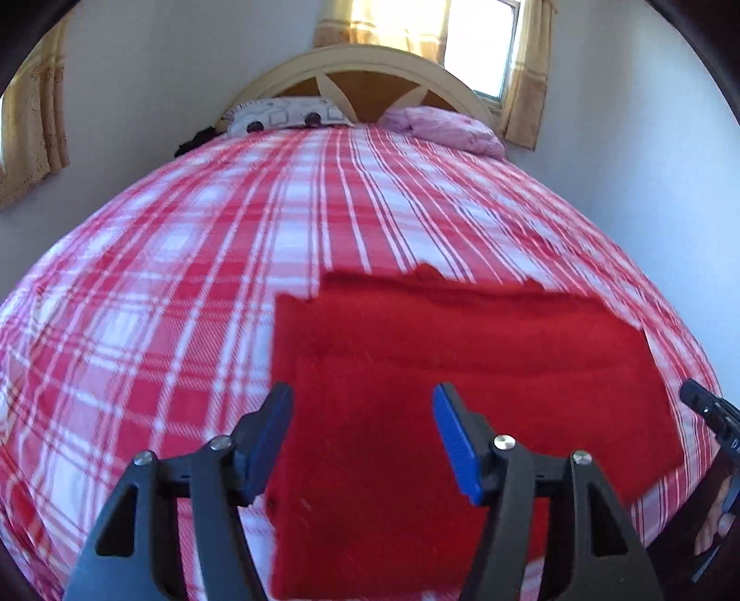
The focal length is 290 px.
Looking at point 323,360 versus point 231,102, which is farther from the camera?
point 231,102

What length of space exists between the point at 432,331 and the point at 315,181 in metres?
0.395

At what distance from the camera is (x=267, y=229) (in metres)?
0.339

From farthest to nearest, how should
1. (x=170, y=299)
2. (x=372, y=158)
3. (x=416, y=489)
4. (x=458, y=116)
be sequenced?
(x=458, y=116) → (x=372, y=158) → (x=170, y=299) → (x=416, y=489)

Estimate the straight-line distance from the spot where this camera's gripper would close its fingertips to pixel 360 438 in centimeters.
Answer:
4.1

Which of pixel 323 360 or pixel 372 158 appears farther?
pixel 372 158

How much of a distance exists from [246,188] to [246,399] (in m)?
0.417

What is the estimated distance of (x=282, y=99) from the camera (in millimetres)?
1029

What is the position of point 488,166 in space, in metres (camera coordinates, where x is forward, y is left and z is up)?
(0.948, -0.511, 0.605)

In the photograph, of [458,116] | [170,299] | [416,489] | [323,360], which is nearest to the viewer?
[416,489]

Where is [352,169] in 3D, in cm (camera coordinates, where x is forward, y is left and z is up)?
(57.9, 2.1, 33.0)

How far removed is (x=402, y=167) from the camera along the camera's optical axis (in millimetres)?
652

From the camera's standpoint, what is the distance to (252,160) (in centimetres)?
61.7

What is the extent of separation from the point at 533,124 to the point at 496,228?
1.695 metres

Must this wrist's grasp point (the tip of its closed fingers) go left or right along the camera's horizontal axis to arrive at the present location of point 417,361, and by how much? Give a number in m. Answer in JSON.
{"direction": "right", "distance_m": 0.040}

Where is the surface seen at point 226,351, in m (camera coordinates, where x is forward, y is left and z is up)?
(0.200, 0.104, -0.028)

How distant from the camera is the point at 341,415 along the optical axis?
0.161m

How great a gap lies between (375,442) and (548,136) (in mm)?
2263

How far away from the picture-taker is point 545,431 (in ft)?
0.525

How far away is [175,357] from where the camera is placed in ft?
0.615

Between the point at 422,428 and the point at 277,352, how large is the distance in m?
0.111

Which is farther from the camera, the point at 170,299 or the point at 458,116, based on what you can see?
the point at 458,116

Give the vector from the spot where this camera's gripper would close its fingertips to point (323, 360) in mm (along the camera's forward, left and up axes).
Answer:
(59, 26, 5)

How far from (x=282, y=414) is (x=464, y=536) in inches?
4.72

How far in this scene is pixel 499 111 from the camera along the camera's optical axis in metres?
1.335

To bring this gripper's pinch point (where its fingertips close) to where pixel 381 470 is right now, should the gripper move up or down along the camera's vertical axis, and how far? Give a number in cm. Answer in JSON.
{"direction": "down", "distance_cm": 5.0}

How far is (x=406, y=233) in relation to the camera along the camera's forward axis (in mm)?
372
